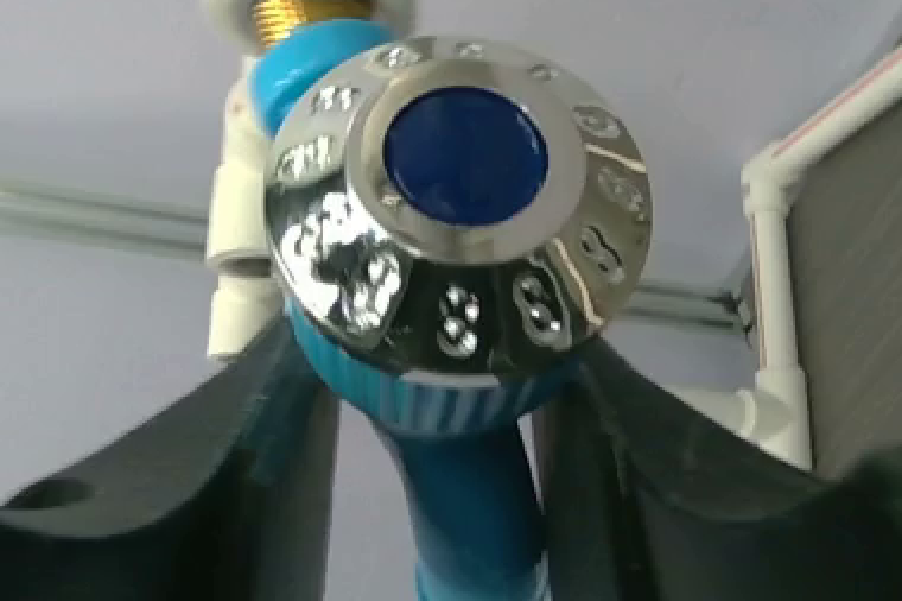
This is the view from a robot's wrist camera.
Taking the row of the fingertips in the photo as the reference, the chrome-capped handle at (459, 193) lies above it.
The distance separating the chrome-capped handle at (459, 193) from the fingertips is 0.056m.
